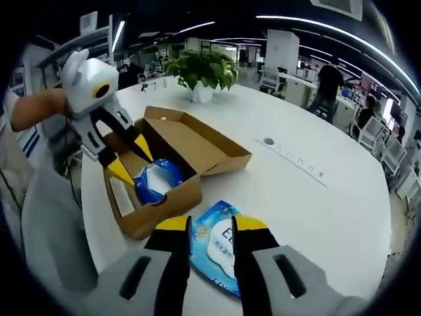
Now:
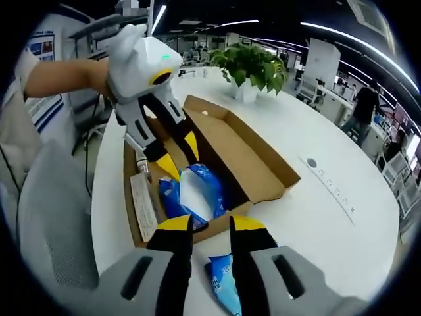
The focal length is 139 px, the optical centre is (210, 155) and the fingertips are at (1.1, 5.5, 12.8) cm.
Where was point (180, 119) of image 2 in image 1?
[128, 125]
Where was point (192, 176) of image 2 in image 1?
[157, 168]
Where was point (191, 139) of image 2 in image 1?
[140, 141]
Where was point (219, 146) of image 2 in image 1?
[174, 142]
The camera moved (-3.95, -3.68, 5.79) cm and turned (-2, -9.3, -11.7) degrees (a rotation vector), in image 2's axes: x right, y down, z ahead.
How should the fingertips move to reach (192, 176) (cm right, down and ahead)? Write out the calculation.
Match in image 1: (157, 168)
Lens distortion: small
With the camera's turn undone = (157, 168) rotated by (2, 9.3, 11.7) degrees = (181, 154)
Disparity in y = 154 − 176 = -22 px
Pixels from centre = 154 − 155 = -1 px
Depth = (focal length × move down − pixels from centre × move ahead) ÷ disparity = (139 × (-3.68) − (-1) × 5.79) ÷ (-22) = (-511.52 − (-5.79)) ÷ (-22) = -505.73 ÷ (-22) = 23.0 cm
Right of the camera = (x − centre x) × depth ÷ focal length = (192 − 210) × 23.0 ÷ 139 = -3.0 cm
Down from the camera = (y − centre y) × depth ÷ focal length = (176 − 155) × 23.0 ÷ 139 = 3.5 cm
Offset = (right, down, depth) − fingertips = (-3.0, 3.5, 23.0) − (1.1, 5.5, 12.8) = (-4.1, -2.0, 10.2) cm
Would closing now pinch that exact spot? no
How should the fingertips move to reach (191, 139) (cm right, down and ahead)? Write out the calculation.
Match in image 1: (140, 141)
Lens distortion: too large to triangulate
Estimated depth ≈ 20.7 cm
Right of the camera ≈ -3.0 cm
Down from the camera ≈ -2.5 cm
Offset = (right, down, depth) − fingertips = (-3.0, -2.5, 20.7) − (1.1, 5.5, 12.8) = (-4.1, -8.0, 7.9) cm
Would closing now pinch that exact spot? no
